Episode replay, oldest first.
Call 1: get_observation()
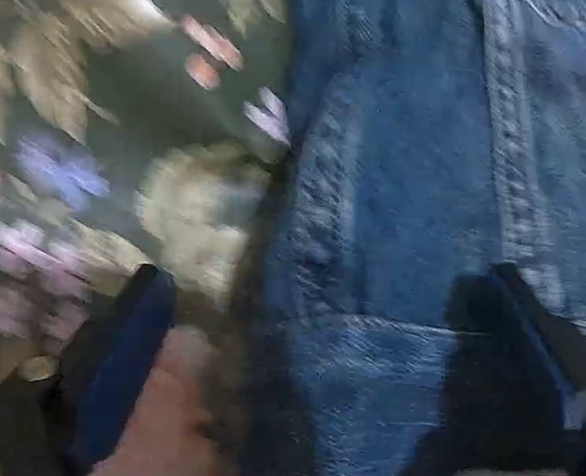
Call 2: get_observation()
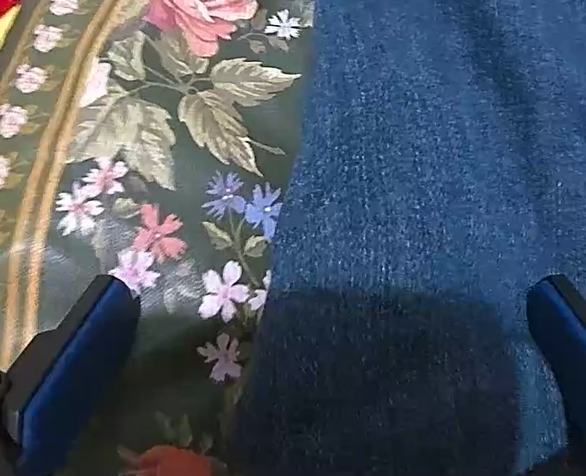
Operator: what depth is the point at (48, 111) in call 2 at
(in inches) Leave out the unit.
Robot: 5
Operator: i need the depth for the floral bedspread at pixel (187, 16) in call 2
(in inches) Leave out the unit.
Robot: 6
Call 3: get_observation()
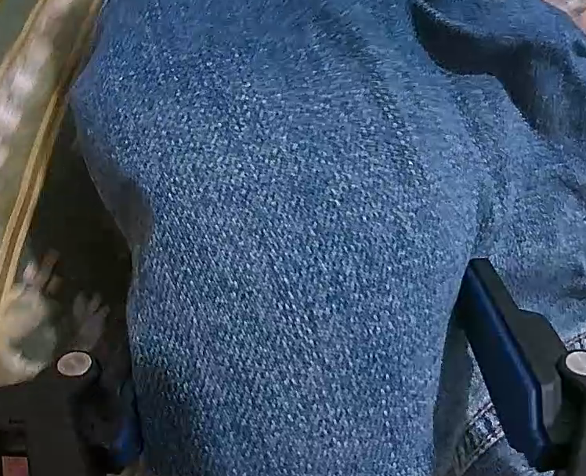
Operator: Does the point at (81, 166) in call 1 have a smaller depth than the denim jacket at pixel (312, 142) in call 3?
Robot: No.
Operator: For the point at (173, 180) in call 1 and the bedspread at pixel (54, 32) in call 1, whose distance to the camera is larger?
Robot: point at (173, 180) in call 1
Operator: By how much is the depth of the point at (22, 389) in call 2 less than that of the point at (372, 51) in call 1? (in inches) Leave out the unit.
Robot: 2
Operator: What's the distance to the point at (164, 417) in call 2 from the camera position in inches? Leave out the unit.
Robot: 5
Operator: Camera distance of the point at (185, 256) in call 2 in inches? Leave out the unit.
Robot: 5
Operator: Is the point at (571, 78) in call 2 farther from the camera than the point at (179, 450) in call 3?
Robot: Yes.
